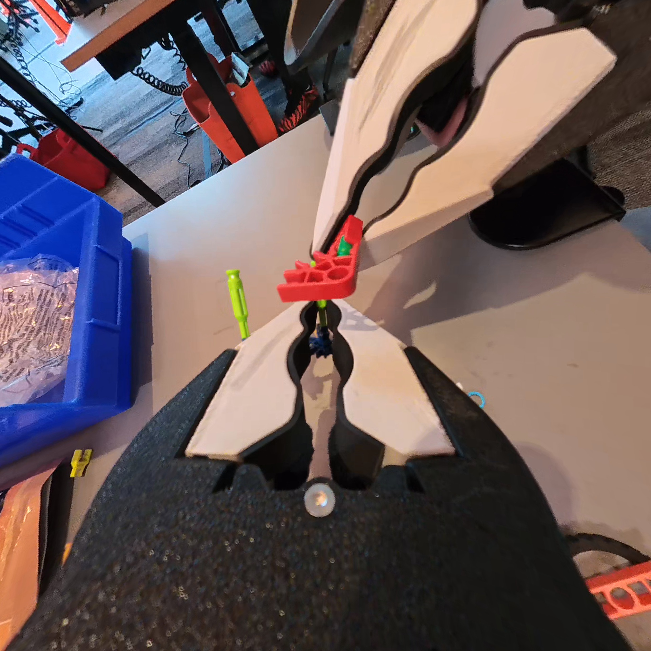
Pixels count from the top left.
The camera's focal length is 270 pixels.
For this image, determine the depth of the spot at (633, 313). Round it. 5 inches
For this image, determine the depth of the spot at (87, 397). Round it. 7 inches
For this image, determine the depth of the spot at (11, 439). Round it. 8 inches
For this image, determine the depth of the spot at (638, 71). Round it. 3 inches
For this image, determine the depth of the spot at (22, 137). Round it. 97 inches
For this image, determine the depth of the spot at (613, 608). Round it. 4 inches
